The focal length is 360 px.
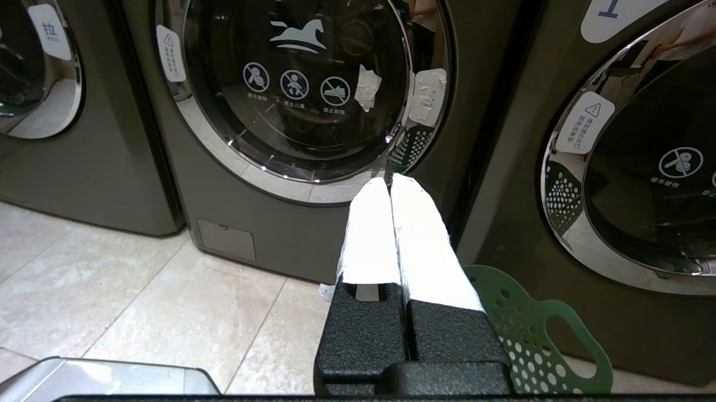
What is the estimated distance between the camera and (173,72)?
69.2 centimetres

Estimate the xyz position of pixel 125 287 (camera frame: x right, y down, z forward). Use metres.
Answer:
(-0.613, 0.228, 0.940)

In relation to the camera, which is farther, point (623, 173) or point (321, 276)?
point (321, 276)

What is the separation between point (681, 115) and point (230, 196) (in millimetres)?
851

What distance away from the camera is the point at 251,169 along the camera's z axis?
0.786 meters

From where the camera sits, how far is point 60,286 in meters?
0.924

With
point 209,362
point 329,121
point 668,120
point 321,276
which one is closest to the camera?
point 668,120

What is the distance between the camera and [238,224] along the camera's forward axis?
3.013ft

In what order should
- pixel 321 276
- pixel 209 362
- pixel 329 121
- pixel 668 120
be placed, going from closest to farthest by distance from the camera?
pixel 668 120 → pixel 329 121 → pixel 209 362 → pixel 321 276

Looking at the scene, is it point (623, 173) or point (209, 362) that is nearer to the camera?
point (623, 173)

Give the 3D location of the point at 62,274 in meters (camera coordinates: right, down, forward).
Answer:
(-0.790, 0.198, 0.954)

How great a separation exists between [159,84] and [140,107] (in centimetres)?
14.4

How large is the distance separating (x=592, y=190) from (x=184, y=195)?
0.890m

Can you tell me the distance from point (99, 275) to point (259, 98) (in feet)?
2.287

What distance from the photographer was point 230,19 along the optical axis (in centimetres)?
61.2

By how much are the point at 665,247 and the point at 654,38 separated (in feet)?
1.251

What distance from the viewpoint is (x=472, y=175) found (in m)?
0.732

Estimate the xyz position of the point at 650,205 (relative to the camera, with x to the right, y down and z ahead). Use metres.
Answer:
(0.489, 0.009, 0.606)

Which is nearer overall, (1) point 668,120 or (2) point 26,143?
(1) point 668,120

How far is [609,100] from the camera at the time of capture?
528mm

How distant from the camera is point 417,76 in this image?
603 millimetres

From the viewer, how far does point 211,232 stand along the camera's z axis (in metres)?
0.966

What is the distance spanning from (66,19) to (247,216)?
1.713ft
